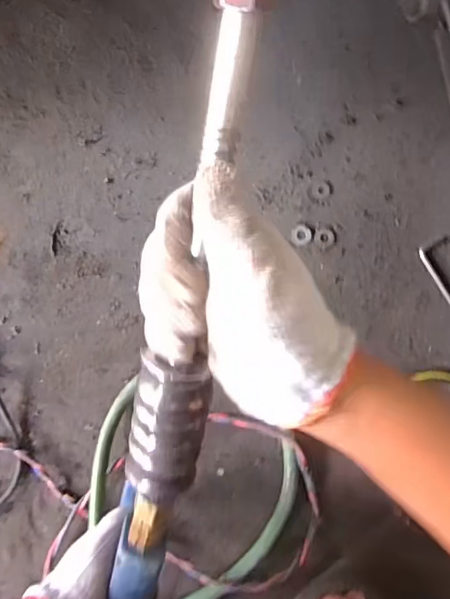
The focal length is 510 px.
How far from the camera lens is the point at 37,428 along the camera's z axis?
58.4 centimetres

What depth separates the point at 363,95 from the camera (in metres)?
0.655

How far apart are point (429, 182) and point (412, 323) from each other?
0.183 m

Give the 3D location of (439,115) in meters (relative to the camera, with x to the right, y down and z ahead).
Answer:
(0.275, -0.239, 0.655)

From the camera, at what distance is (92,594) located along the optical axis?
1.280 ft

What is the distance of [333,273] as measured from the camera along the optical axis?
2.065 feet

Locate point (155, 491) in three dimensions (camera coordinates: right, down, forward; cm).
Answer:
(-4.6, 12.4, 34.2)

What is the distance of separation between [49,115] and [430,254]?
0.508m

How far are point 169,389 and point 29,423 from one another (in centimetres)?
35.1

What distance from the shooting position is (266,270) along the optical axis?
225 mm

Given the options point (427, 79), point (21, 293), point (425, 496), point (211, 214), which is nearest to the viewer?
point (211, 214)

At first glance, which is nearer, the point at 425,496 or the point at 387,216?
the point at 425,496

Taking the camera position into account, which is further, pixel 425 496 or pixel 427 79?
pixel 427 79

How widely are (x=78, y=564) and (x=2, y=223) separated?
0.385 m

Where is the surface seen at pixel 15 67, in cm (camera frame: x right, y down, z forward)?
(-26.7, -29.7, 62.0)

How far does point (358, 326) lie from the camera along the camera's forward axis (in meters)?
0.627

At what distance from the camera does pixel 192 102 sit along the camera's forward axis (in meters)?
0.628

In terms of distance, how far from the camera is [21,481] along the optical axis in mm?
577

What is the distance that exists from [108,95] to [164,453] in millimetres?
480

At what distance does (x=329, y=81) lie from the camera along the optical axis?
0.652 meters

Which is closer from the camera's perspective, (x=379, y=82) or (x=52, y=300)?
(x=52, y=300)

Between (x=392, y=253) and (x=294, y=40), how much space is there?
0.991 feet

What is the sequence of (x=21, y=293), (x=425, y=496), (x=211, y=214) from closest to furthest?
(x=211, y=214)
(x=425, y=496)
(x=21, y=293)
